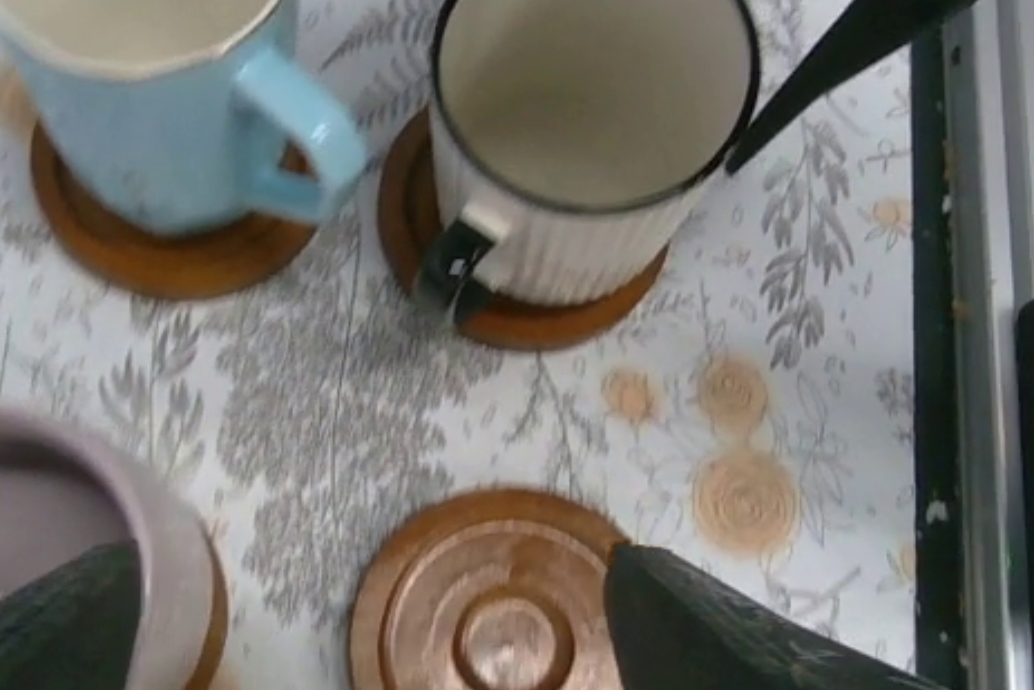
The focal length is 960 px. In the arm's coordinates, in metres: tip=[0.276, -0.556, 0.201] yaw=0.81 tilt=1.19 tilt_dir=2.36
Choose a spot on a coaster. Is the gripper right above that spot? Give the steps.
Coaster: at (483, 671)
Where the gripper would land: (344, 669)
Gap right in the picture ≈ 0.046 m
Gap up in the picture ≈ 0.001 m
Picture right, in the arm's axes = (cos(yaw), sin(yaw)) = (cos(0.81), sin(0.81)) = (0.689, 0.724)
Picture up, in the arm's axes = (-sin(yaw), cos(yaw)) = (-0.724, 0.689)
Move = gap right × picture right + gap up × picture up = 0.046 × (0.689, 0.724) + 0.001 × (-0.724, 0.689) = (0.031, 0.034) m
Target = tip + move = (0.276, -0.556) + (0.031, 0.034) = (0.307, -0.522) m
Distance to move = √(0.031² + 0.034²) = 0.046 m
Lined up (within 0.02 m)? 0.046 ≥ 0.02, so no
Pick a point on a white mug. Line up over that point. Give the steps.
White mug: at (595, 34)
Where the gripper would land: (344, 669)
Gap right in the picture ≈ 0.068 m
Gap up in the picture ≈ 0.177 m
Picture right, in the arm's axes = (cos(yaw), sin(yaw)) = (cos(0.81), sin(0.81)) = (0.689, 0.724)
Picture up, in the arm's axes = (-sin(yaw), cos(yaw)) = (-0.724, 0.689)
Move = gap right × picture right + gap up × picture up = 0.068 × (0.689, 0.724) + 0.177 × (-0.724, 0.689) = (-0.081, 0.171) m
Target = tip + move = (0.276, -0.556) + (-0.081, 0.171) = (0.195, -0.385) m
Distance to move = √((-0.081)² + 0.171²) = 0.189 m
Lined up before moving (within 0.02 m)? 0.189 ≥ 0.02, so no
